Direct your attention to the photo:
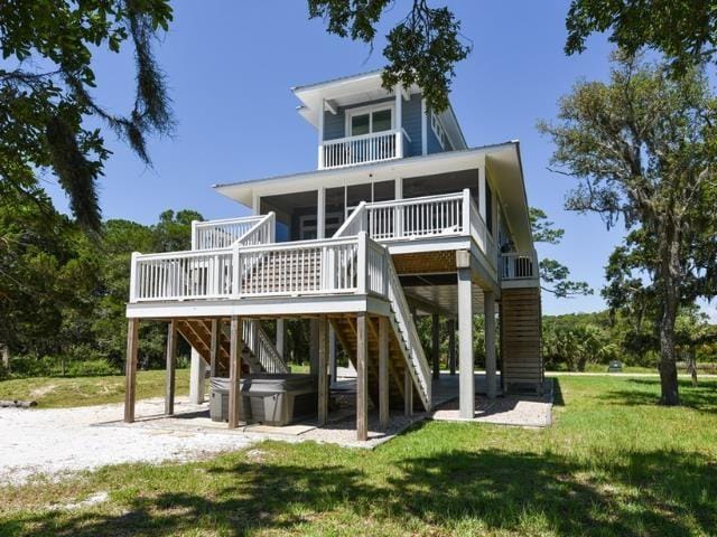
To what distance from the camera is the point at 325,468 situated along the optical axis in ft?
21.2

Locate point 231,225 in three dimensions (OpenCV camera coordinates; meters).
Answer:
(-2.91, -0.99, 12.14)

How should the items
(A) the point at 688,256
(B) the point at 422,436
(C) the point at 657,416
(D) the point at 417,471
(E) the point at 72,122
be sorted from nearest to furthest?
1. (E) the point at 72,122
2. (D) the point at 417,471
3. (B) the point at 422,436
4. (C) the point at 657,416
5. (A) the point at 688,256

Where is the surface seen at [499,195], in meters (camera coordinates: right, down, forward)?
(4.27, -2.23, 16.09)

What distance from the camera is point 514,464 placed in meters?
6.61

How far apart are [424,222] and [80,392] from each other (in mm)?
11224

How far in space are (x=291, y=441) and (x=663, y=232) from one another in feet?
36.1

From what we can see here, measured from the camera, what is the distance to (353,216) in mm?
10391

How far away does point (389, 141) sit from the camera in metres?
14.6

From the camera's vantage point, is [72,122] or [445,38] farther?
[445,38]

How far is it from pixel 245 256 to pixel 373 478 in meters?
5.03

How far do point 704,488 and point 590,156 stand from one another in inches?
454

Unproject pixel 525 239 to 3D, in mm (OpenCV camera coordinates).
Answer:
(7459, -1272, 23609)

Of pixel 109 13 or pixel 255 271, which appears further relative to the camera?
pixel 255 271

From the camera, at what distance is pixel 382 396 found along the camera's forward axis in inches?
366

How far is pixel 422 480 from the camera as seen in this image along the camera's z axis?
5.85 metres

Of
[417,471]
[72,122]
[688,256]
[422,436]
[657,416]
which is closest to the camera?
[72,122]

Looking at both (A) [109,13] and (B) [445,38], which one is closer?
(A) [109,13]

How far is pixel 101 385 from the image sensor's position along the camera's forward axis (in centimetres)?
1616

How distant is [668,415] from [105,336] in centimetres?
2404

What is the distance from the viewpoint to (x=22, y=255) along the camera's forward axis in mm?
16719

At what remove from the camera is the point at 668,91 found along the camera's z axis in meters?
13.8

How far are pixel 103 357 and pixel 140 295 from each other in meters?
19.6
